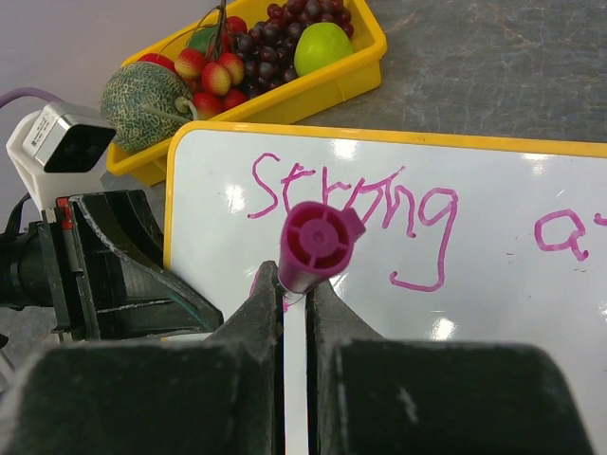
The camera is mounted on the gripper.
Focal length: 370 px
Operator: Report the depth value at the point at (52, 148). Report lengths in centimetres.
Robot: 22.9 centimetres.
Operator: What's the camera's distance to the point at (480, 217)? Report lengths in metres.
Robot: 0.168 metres.
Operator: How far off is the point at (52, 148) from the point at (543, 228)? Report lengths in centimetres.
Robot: 27.4 centimetres.
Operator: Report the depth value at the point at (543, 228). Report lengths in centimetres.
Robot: 15.8 centimetres.
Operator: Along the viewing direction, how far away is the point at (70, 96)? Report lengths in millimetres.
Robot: 569 millimetres.
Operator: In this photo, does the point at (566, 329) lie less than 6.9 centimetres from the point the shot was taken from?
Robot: No.
